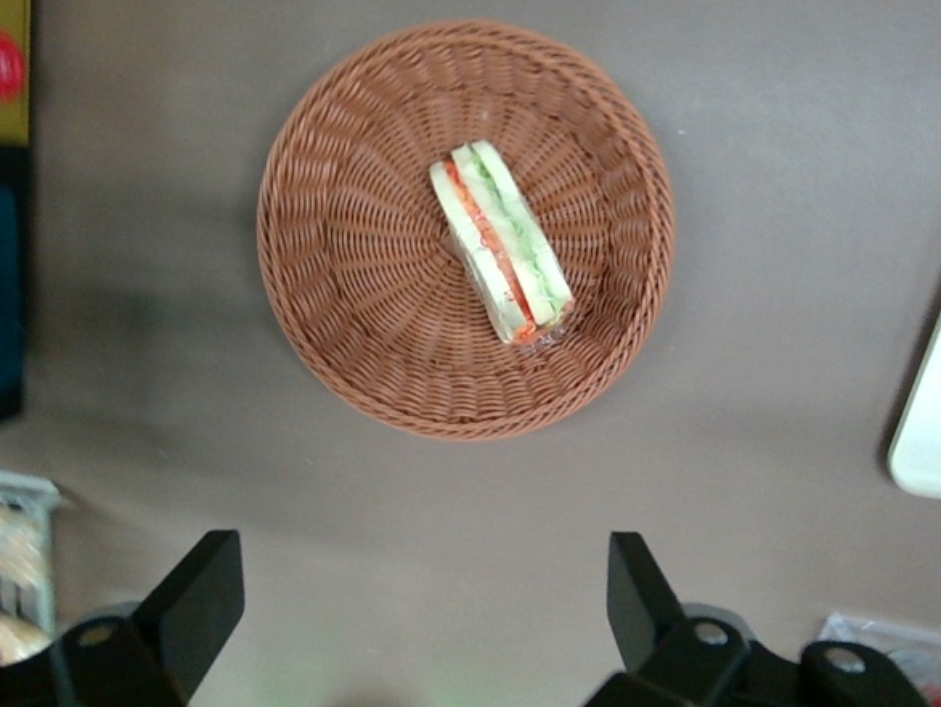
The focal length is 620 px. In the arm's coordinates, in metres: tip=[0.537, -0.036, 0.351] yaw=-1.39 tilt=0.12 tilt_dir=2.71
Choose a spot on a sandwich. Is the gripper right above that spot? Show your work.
Sandwich: pixel (501, 241)
Going straight down, the gripper lands at: (484, 313)
Error right in the image ≈ 0.013 m
Error up in the image ≈ 0.048 m
Image right, in the arm's axes = (cos(yaw), sin(yaw)) = (cos(-1.39), sin(-1.39)) = (0.180, -0.984)
Image up, in the arm's axes = (-sin(yaw), cos(yaw)) = (0.984, 0.180)
Move = error right · image right + error up · image up = 0.013 · (0.180, -0.984) + 0.048 · (0.984, 0.180) = (0.050, -0.004) m
New position = tip + move = (0.537, -0.036) + (0.050, -0.004) = (0.587, -0.040) m
Distance to move = √(0.050² + (-0.004)²) = 0.050 m
Lined up (within 0.02 m)? 0.050 ≥ 0.02, so no
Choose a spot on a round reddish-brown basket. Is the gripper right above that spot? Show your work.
Round reddish-brown basket: pixel (360, 267)
Going straight down, the gripper lands at: (484, 313)
Error right in the image ≈ -0.100 m
Error up in the image ≈ 0.021 m
Image right, in the arm's axes = (cos(yaw), sin(yaw)) = (cos(-1.39), sin(-1.39)) = (0.180, -0.984)
Image up, in the arm's axes = (-sin(yaw), cos(yaw)) = (0.984, 0.180)
Move = error right · image right + error up · image up = -0.100 · (0.180, -0.984) + 0.021 · (0.984, 0.180) = (0.003, 0.102) m
New position = tip + move = (0.537, -0.036) + (0.003, 0.102) = (0.540, 0.066) m
Distance to move = √(0.003² + 0.102²) = 0.102 m
Lined up (within 0.02 m)? 0.102 ≥ 0.02, so no
